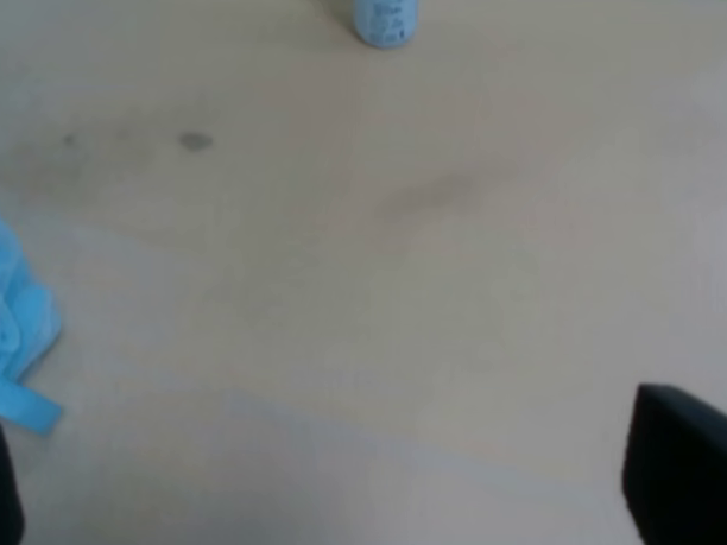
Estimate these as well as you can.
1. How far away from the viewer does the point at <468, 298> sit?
approx. 43.0 centimetres
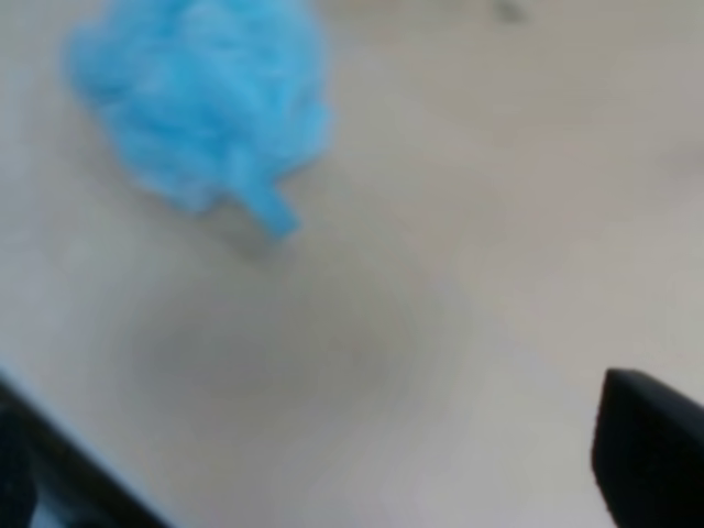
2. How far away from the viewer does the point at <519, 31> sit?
approx. 45.2 centimetres
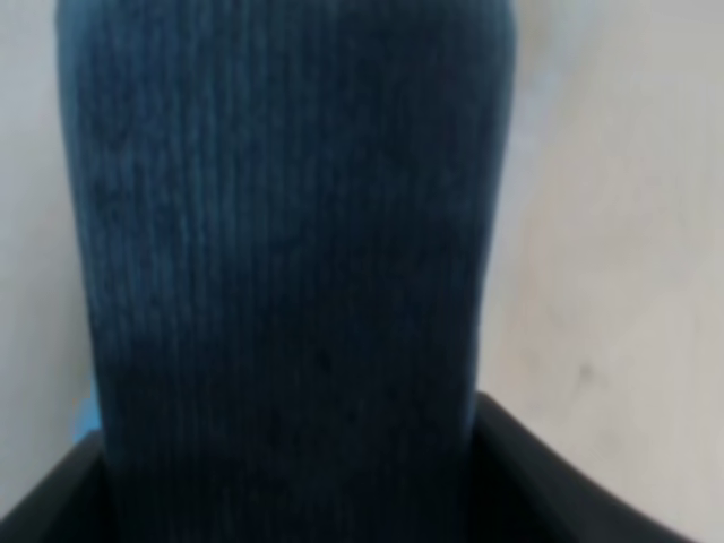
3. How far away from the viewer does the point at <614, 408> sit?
approx. 38.1 centimetres
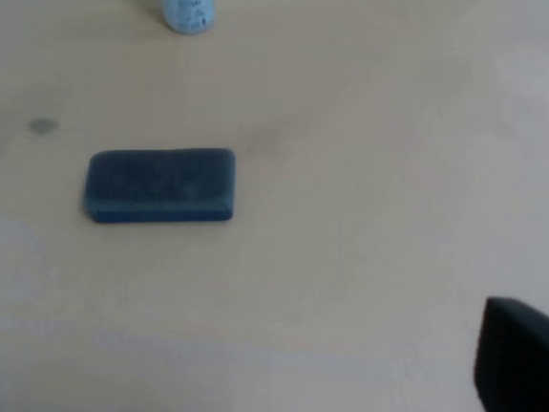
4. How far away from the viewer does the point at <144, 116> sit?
approx. 50.3 centimetres
